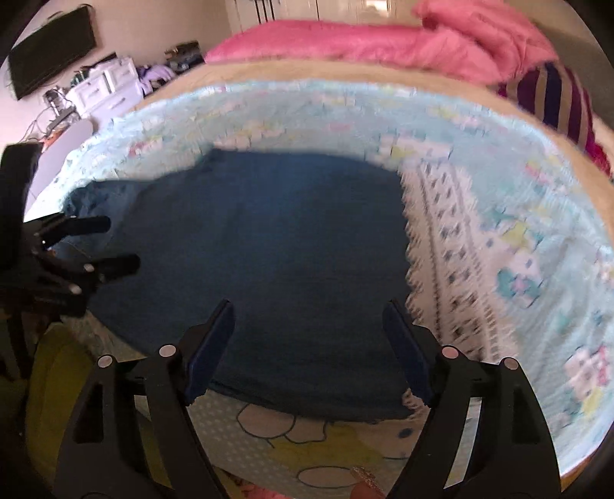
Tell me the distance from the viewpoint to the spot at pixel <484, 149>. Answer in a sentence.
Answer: Along the camera's viewing axis, the spot at pixel <484, 149> is 24.5 cm out.
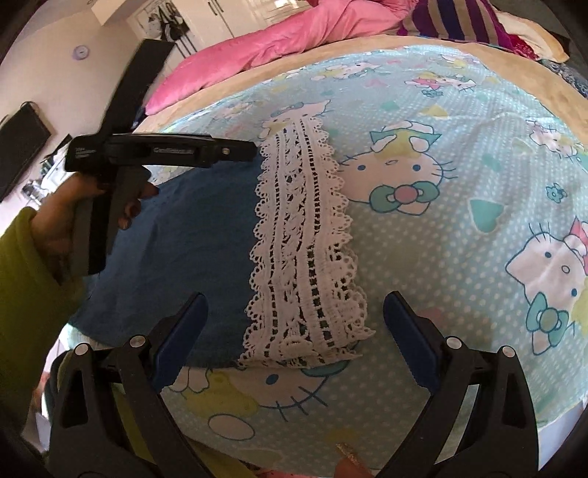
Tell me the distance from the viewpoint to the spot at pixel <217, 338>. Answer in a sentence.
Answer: Along the camera's viewing axis, the spot at pixel <217, 338> is 12.5 cm out.
